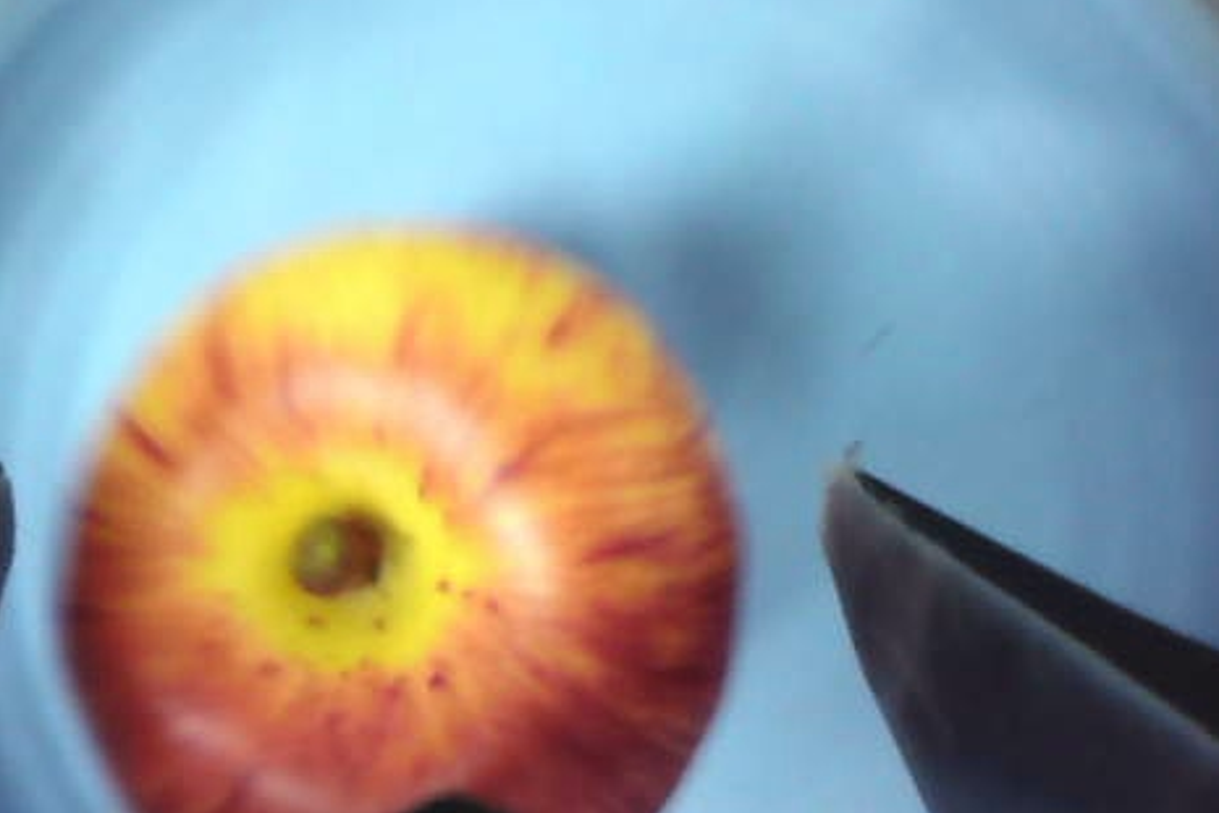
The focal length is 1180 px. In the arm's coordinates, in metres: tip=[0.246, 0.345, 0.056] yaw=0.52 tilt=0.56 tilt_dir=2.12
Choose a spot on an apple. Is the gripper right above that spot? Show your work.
Apple: pixel (397, 586)
Where the gripper would land: (433, 497)
Offset right in the picture: about -0.004 m
Offset up in the picture: about -0.008 m
Picture right, in the arm's axes = (cos(yaw), sin(yaw)) = (cos(0.52), sin(0.52)) = (0.868, 0.497)
Picture up, in the arm's axes = (-sin(yaw), cos(yaw)) = (-0.497, 0.868)
Move = offset right * picture right + offset up * picture up = -0.004 * (0.868, 0.497) + (-0.008) * (-0.497, 0.868) = (0.001, -0.009) m
Target = tip + move = (0.246, 0.345) + (0.001, -0.009) = (0.247, 0.336) m
Length of the move = sqrt(0.001^2 + (-0.009)^2) = 0.009 m
Lined up (within 0.02 m)? 0.009 < 0.02, so yes
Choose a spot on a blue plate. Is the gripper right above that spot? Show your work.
Blue plate: pixel (727, 14)
Where the gripper would land: (433, 497)
Offset right in the picture: about 0.043 m
Offset up in the picture: about 0.072 m
Picture right, in the arm's axes = (cos(yaw), sin(yaw)) = (cos(0.52), sin(0.52)) = (0.868, 0.497)
Picture up, in the arm's axes = (-sin(yaw), cos(yaw)) = (-0.497, 0.868)
Move = offset right * picture right + offset up * picture up = 0.043 * (0.868, 0.497) + 0.072 * (-0.497, 0.868) = (0.002, 0.084) m
Target = tip + move = (0.246, 0.345) + (0.002, 0.084) = (0.248, 0.429) m
Length of the move = sqrt(0.002^2 + 0.084^2) = 0.084 m
Lined up (within 0.02 m)? 0.084 >= 0.02, so no
